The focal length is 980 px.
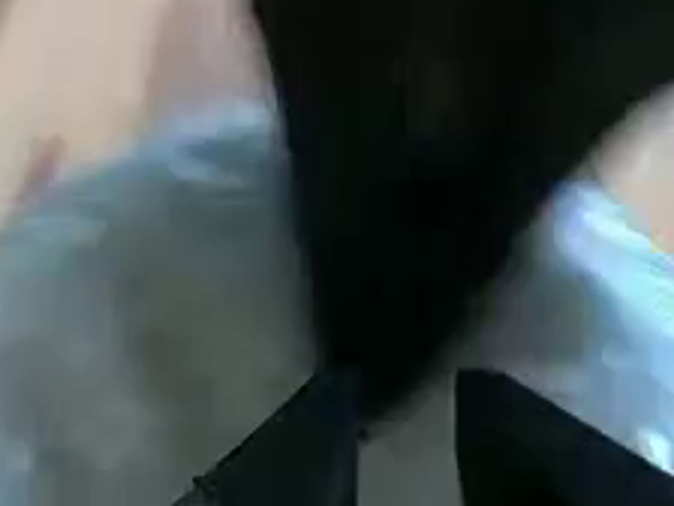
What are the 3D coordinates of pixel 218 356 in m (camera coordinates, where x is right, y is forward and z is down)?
(-0.018, 0.149, 0.016)

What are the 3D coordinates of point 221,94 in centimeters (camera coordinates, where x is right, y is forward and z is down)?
(-3.8, 32.0, -5.2)

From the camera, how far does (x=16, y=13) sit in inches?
13.12

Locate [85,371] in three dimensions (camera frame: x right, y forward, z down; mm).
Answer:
(-40, 154, 19)

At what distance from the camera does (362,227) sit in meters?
0.129

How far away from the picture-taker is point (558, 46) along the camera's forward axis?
4.42 inches

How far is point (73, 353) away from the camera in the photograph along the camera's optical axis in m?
0.155

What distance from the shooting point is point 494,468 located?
0.093 meters

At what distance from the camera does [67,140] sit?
0.294 metres

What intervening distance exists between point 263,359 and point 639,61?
0.225ft

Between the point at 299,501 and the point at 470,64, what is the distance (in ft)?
0.200

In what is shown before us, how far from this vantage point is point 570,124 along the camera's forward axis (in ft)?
0.385

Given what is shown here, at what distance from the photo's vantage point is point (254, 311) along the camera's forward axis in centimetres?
14.8

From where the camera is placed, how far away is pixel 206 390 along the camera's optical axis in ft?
0.488
